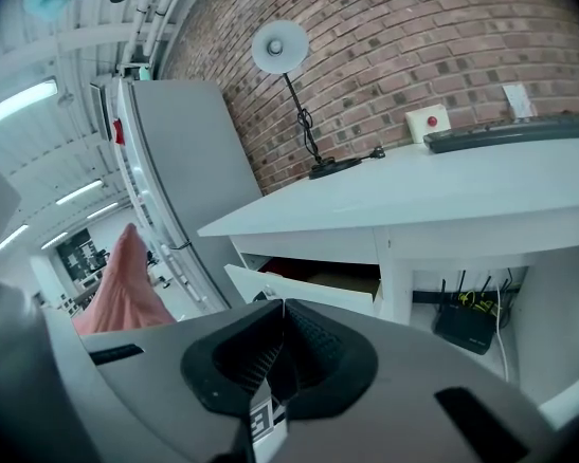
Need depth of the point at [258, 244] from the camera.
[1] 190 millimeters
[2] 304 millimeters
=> 2
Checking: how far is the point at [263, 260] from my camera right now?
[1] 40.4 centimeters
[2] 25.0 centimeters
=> 1
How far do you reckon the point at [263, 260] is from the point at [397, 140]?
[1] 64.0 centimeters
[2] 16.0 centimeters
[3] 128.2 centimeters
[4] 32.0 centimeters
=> 1
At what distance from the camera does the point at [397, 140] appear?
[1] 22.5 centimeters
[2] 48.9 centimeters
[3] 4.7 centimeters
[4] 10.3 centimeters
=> 2
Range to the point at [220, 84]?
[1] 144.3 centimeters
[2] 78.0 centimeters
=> 2
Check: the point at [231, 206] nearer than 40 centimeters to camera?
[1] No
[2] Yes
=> 1
